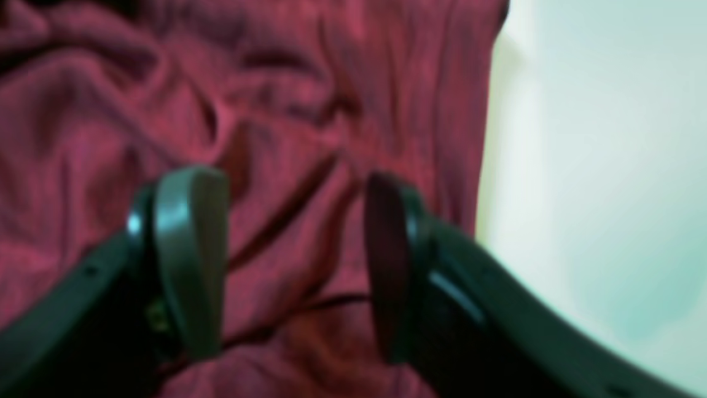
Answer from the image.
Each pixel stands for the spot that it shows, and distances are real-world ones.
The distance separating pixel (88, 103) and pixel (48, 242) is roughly 5.2cm.
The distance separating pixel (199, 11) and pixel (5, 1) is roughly 7.1cm.
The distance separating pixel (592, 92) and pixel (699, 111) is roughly 5.6cm.
